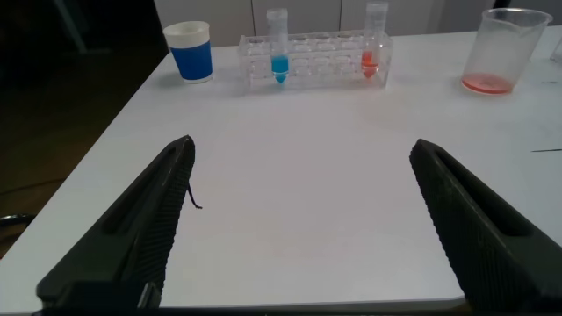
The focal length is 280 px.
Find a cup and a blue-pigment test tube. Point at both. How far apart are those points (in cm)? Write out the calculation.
Cup: pixel (188, 39), depth ~ 46.2 cm
Blue-pigment test tube: pixel (277, 14), depth ~ 41.5 cm
Difference across the image ~ 14.7 cm
Depth difference = 46.2 - 41.5 = 4.7 cm
Total distance = sqrt(difference across the image**2 + depth difference**2) = sqrt(14.7**2 + 4.7**2) = 15.4 cm
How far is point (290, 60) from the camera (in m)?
0.45
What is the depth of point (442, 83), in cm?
46.4
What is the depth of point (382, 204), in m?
0.28
